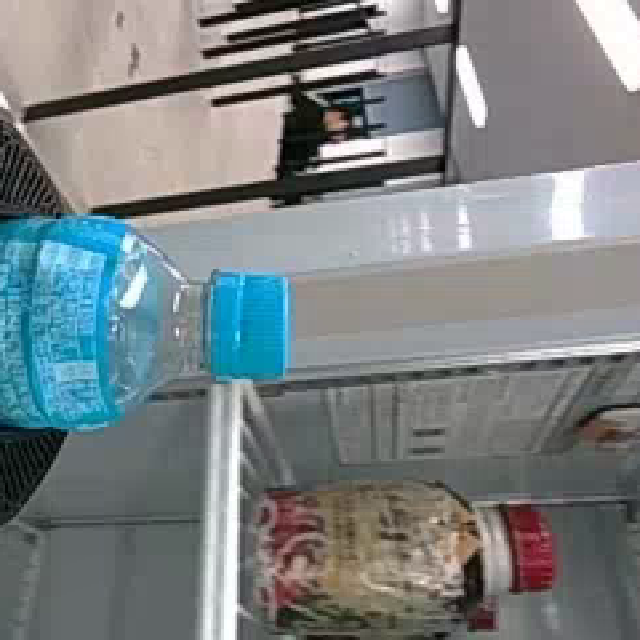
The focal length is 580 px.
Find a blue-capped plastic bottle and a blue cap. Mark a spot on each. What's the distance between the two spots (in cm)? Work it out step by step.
Blue-capped plastic bottle: at (20, 324), depth ≈ 14.2 cm
Blue cap: at (249, 353), depth ≈ 16.1 cm
Offset in the image plane ≈ 5.7 cm
Depth offset = 16.1 − 14.2 = 1.9 cm
Distance = √(offset in the image plane² + depth offset²) = √(5.7² + 1.9²) = 6.0 cm
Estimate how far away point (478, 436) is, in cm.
38.0
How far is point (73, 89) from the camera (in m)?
1.33
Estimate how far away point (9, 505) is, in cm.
15.2
